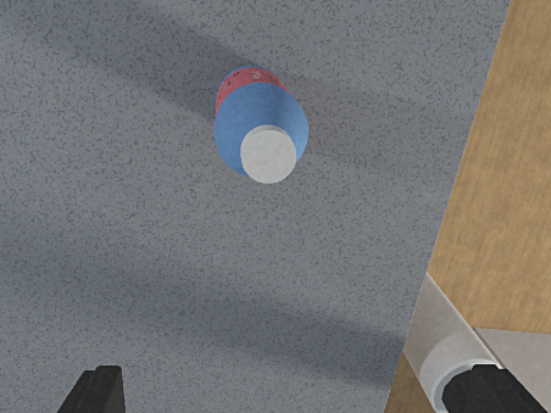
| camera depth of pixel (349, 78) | 428 millimeters |
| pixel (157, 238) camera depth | 466 millimeters |
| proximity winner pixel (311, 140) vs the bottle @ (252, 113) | The bottle @ (252, 113) |
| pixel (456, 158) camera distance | 467 millimeters |
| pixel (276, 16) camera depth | 402 millimeters |
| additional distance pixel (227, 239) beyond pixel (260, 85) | 173 millimeters |
